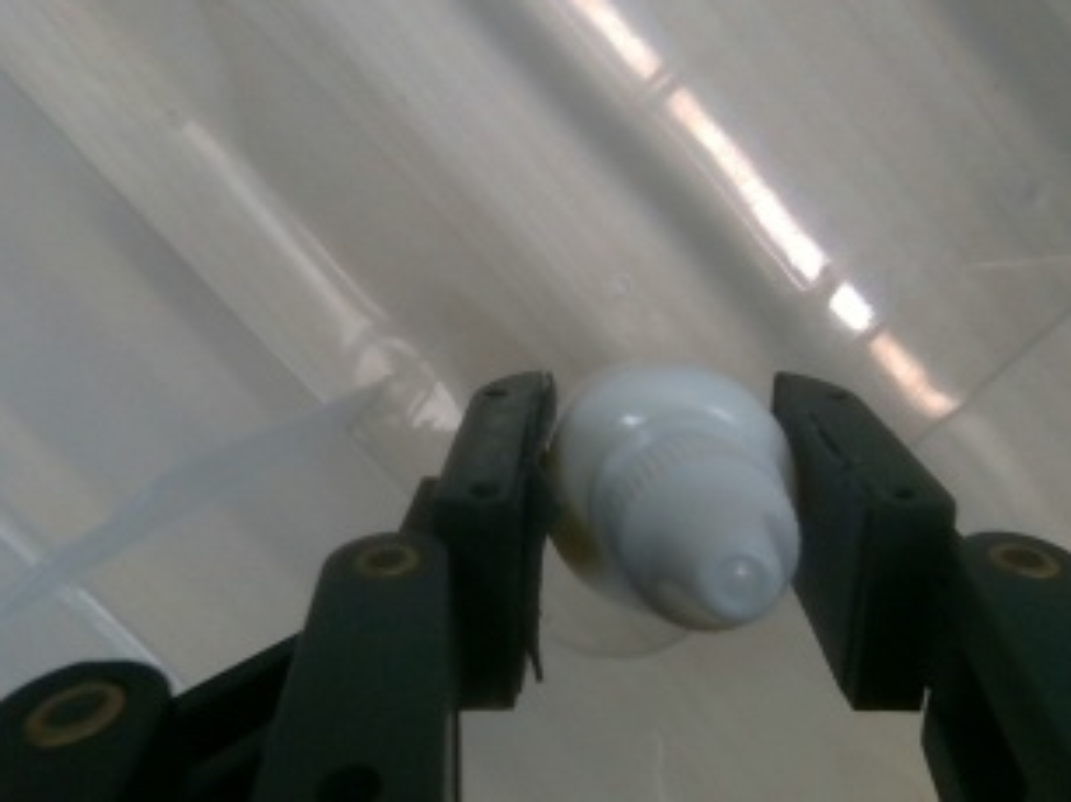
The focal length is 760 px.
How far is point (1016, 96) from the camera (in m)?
0.165
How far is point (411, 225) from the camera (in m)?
0.170
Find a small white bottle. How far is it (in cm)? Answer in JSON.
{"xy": [666, 460], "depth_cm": 8.0}
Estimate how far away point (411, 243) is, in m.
0.171
